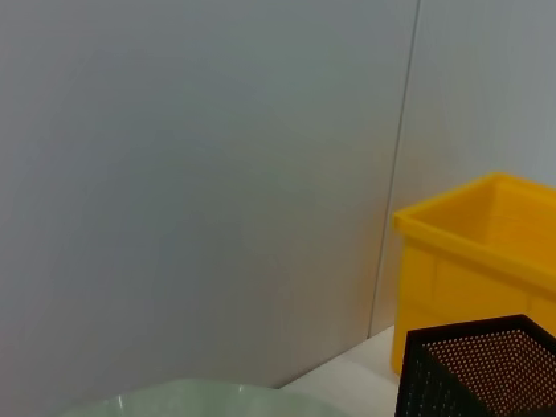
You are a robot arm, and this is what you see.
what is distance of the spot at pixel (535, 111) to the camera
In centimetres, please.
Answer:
about 69.9 centimetres
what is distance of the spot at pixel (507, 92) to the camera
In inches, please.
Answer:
about 25.4 inches
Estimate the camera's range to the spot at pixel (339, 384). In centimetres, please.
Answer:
about 54.1 centimetres
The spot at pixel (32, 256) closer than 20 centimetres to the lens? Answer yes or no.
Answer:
no
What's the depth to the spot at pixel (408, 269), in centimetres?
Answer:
about 52.2 centimetres
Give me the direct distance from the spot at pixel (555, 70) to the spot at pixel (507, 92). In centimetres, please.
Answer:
about 8.5 centimetres
